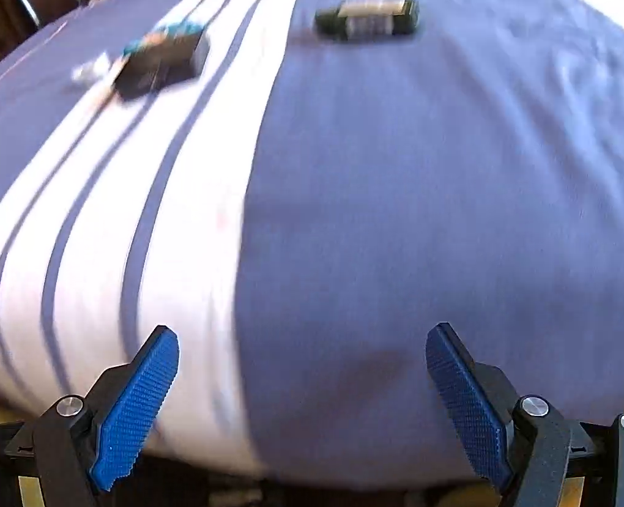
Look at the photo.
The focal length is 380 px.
Distance (the spot at pixel (336, 477), the dark green bottle seen at (368, 15)) - 29.2 cm
depth gap the black box seen at (161, 63) vs the spot at pixel (354, 349) - 11.4 cm
depth reading for the dark green bottle seen at (368, 15) - 23.6 cm
estimated depth of the small white scrap seen at (93, 69) - 29.6 cm
closer to camera (the spot at pixel (210, 295) vs the spot at pixel (473, 8)) - the spot at pixel (210, 295)
distance camera to the spot at pixel (63, 120) - 26.5 cm
